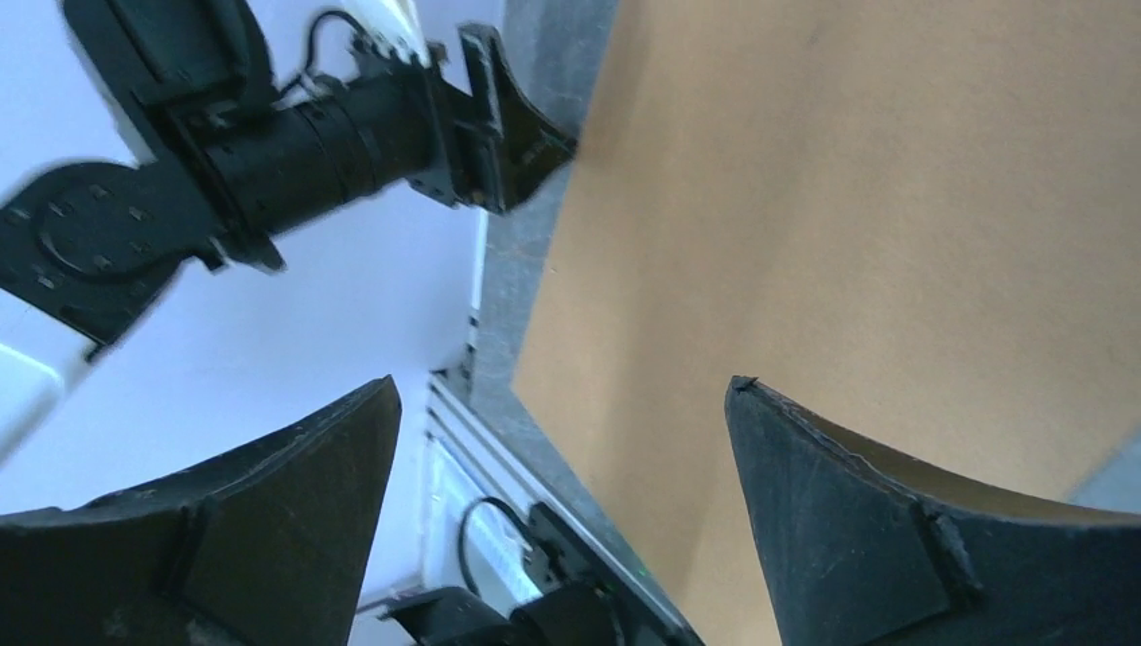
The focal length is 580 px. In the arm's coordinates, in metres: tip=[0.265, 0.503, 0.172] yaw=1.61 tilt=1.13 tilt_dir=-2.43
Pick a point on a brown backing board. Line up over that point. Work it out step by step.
Brown backing board: pixel (849, 232)
Spot straight below the gripper: (862, 340)
Offset right in the image ~ -0.006 m
Offset up in the image ~ 0.045 m
Image right, in the arm's axes = (cos(yaw), sin(yaw)) = (cos(1.61), sin(1.61)) = (-0.039, 0.999)
Image up, in the arm's axes = (-sin(yaw), cos(yaw)) = (-0.999, -0.039)
Move = offset right * image right + offset up * image up = -0.006 * (-0.039, 0.999) + 0.045 * (-0.999, -0.039) = (-0.045, -0.008) m
Goal = tip + move = (0.265, 0.503) + (-0.045, -0.008) = (0.220, 0.495) m
Distance to move = sqrt((-0.045)**2 + (-0.008)**2) = 0.046 m
Lined up before moving (within 0.02 m)? 0.046 >= 0.02, so no
